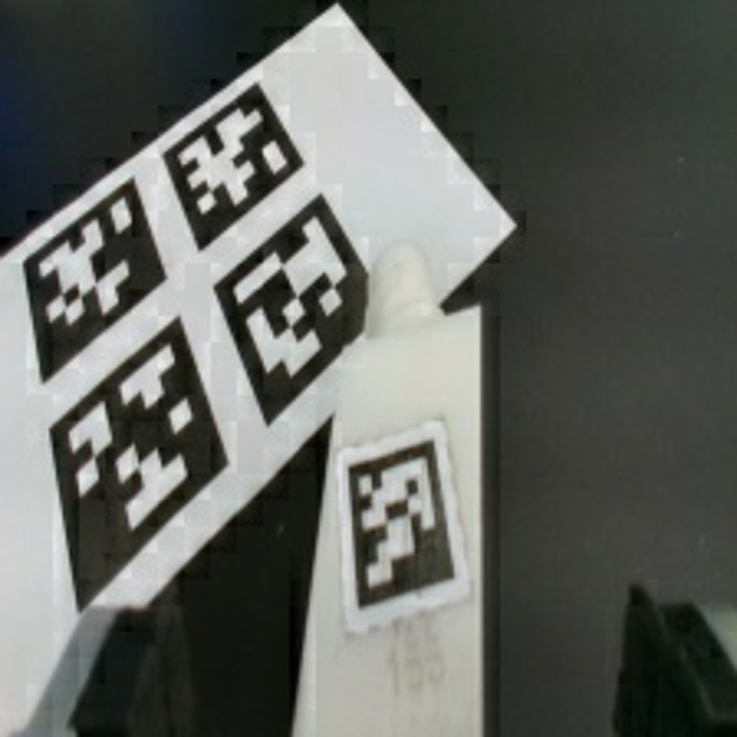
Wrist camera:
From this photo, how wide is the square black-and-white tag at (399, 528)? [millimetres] 23 millimetres.
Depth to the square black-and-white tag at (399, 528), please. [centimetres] 10.8 centimetres.
